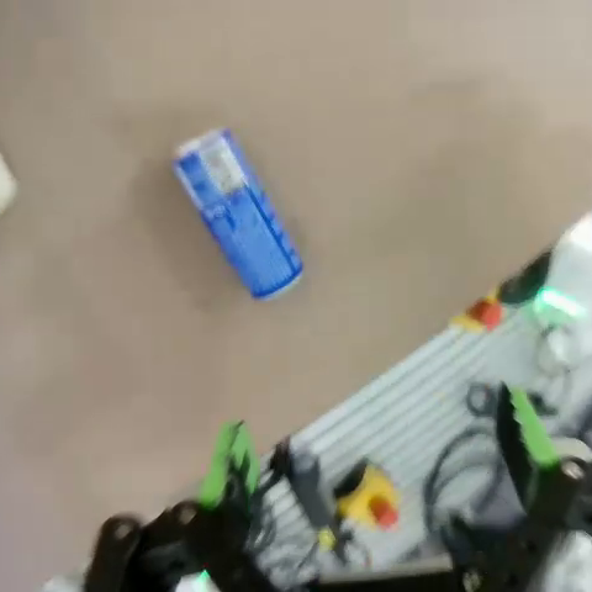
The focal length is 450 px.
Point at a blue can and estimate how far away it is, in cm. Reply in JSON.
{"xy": [223, 188], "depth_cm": 31.7}
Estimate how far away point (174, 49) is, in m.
0.308
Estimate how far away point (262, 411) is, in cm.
43.3
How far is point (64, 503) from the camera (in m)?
0.363
